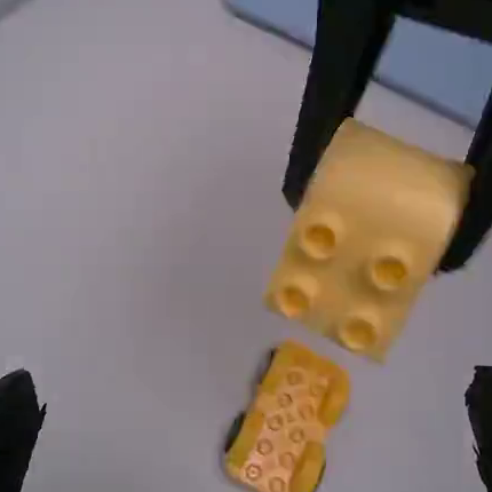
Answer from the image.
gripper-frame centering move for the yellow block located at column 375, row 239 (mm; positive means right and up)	25, 30
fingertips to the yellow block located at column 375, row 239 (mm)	41
